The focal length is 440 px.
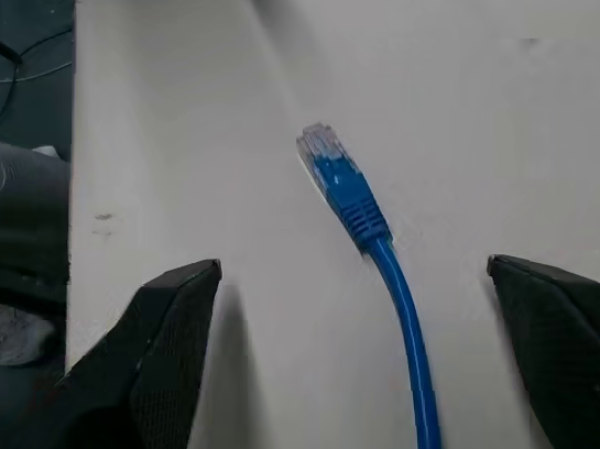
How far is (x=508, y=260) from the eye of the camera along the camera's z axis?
92 millimetres

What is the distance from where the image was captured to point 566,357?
0.227 ft

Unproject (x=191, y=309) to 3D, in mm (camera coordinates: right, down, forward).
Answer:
(-20, 16, 80)

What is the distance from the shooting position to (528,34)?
0.518 feet

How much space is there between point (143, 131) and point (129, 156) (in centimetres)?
1.1

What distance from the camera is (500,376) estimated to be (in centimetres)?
9.7

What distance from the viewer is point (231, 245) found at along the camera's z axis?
0.122 m

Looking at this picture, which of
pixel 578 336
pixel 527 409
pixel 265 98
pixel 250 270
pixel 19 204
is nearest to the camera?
pixel 578 336

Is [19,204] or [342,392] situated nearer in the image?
[342,392]

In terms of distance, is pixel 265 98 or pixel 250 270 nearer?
pixel 250 270

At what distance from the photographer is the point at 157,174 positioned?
13.7 cm

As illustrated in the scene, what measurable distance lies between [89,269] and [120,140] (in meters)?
0.046

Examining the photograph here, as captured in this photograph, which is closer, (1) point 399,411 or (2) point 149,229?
(1) point 399,411

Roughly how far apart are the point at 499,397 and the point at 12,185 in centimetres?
31.6

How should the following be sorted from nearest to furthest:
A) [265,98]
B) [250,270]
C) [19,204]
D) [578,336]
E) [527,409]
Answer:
[578,336], [527,409], [250,270], [265,98], [19,204]

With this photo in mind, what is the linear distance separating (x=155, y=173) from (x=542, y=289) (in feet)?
0.363

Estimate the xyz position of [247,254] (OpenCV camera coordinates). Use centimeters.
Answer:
(-1.4, 0.8, 12.0)

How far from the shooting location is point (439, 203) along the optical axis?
0.408 feet

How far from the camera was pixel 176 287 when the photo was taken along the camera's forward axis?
78 millimetres

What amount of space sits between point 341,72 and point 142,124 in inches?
2.80

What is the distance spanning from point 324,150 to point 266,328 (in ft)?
0.180

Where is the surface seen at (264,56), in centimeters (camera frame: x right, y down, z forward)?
(-1.3, -6.2, 16.1)

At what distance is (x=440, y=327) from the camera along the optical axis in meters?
0.105
